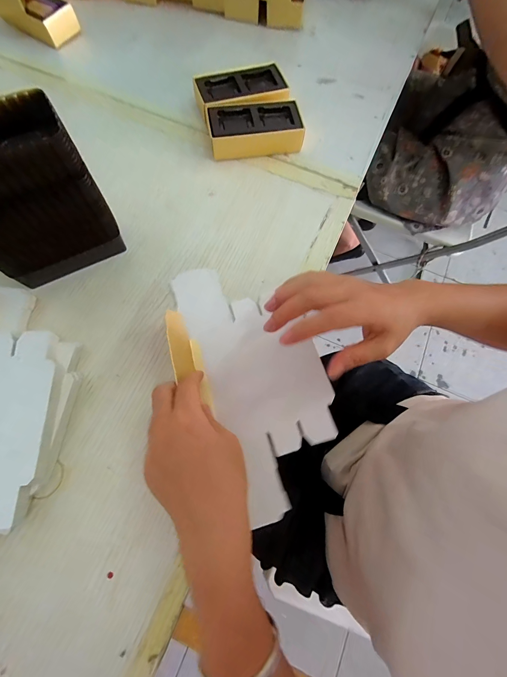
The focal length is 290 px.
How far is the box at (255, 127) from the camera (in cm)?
37.0
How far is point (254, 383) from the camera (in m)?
0.268
